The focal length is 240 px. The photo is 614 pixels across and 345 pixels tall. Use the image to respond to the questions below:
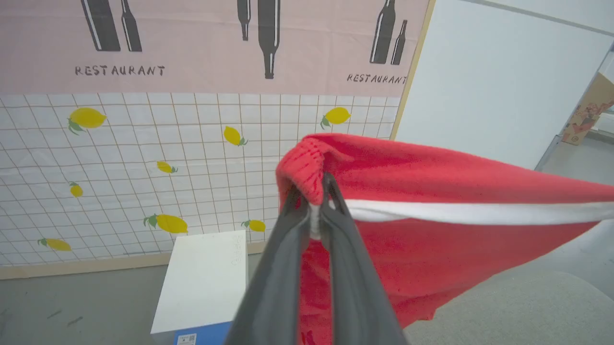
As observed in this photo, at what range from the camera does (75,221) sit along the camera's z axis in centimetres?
64.6

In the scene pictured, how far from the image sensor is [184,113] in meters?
0.56

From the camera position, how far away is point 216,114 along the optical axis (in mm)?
574

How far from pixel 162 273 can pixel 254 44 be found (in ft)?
2.62

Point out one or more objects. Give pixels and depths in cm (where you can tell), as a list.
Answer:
- tiled lemon-print screen (143, 154): 58.5 cm
- red shorts (431, 201)
- white box (206, 282): 64.3 cm

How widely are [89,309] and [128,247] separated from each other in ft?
0.67

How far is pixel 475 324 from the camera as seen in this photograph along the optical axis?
40.0 centimetres

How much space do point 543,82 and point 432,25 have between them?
0.70m

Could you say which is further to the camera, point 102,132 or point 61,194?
point 61,194

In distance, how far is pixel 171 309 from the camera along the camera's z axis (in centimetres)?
57.9

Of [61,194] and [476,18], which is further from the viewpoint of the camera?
[476,18]

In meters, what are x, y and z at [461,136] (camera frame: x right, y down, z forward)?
(0.716, -0.121, 1.063)

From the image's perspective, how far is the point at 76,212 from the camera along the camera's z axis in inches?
24.83

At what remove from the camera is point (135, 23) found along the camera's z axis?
17.34 inches

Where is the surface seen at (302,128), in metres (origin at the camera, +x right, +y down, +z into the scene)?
(-0.011, -0.096, 0.647)

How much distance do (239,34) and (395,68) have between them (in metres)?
0.40

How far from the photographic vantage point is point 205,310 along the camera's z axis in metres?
0.58

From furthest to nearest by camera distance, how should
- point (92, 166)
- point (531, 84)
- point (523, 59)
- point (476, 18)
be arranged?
point (531, 84) > point (523, 59) > point (476, 18) > point (92, 166)
